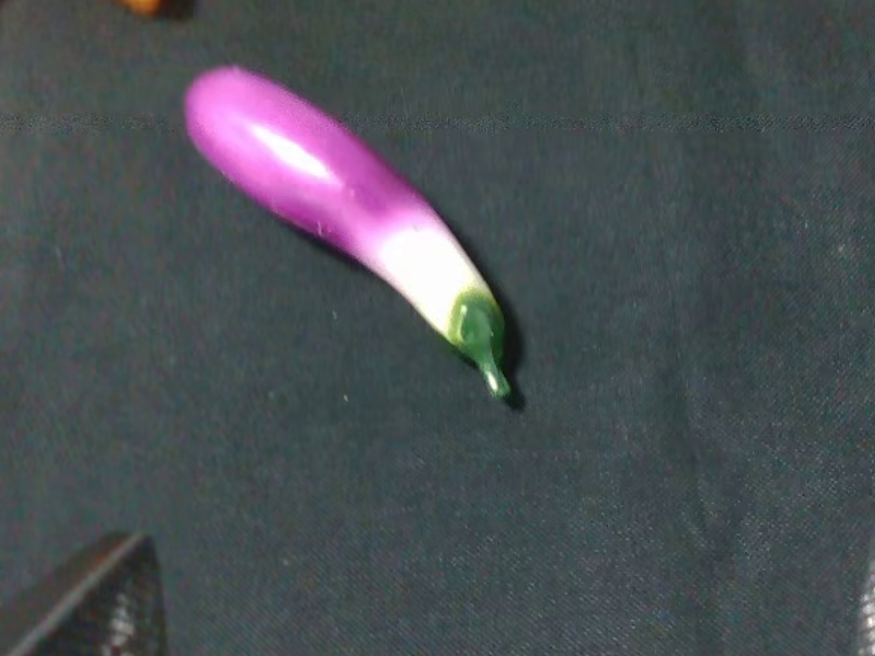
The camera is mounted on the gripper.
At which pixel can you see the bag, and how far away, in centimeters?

No bag in view, so I can't say.

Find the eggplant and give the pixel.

(326, 178)

